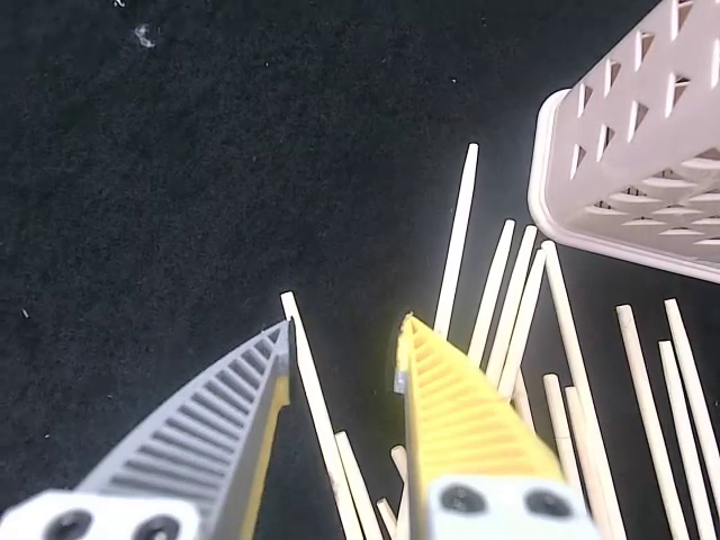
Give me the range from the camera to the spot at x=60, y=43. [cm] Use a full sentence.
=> Relative to the camera, the spot at x=60, y=43 sits at a depth of 21.4 cm.
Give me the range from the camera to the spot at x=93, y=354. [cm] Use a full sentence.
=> Relative to the camera, the spot at x=93, y=354 sits at a depth of 18.7 cm.
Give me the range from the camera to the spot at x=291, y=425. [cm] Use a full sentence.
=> Relative to the camera, the spot at x=291, y=425 sits at a depth of 18.8 cm.
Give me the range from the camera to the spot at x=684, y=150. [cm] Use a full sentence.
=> Relative to the camera, the spot at x=684, y=150 sits at a depth of 14.3 cm.
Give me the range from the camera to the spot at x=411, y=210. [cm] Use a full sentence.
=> Relative to the camera, the spot at x=411, y=210 sits at a depth of 21.5 cm.
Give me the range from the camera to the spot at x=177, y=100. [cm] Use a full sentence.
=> Relative to the camera, the spot at x=177, y=100 sits at a depth of 21.4 cm.
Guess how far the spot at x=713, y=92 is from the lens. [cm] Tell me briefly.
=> The spot at x=713, y=92 is at a depth of 13.1 cm.
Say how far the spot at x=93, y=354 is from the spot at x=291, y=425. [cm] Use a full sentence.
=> In the real scene, the spot at x=93, y=354 and the spot at x=291, y=425 are separated by 7.6 cm, point to point.
